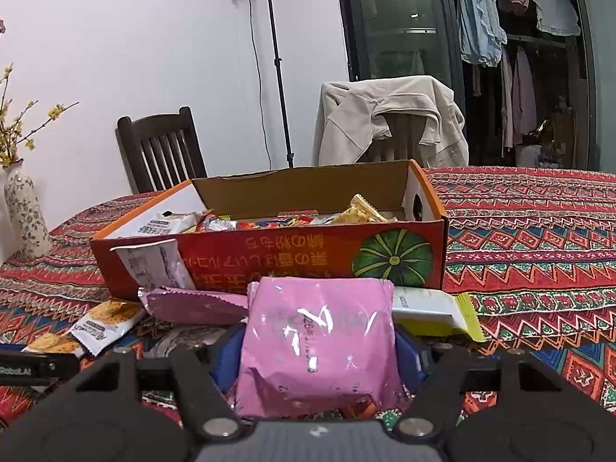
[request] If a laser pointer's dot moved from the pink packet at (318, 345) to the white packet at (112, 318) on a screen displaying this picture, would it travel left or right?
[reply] left
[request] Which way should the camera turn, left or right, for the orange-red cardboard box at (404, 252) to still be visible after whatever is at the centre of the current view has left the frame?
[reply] right
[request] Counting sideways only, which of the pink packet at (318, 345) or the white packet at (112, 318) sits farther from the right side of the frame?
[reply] the white packet
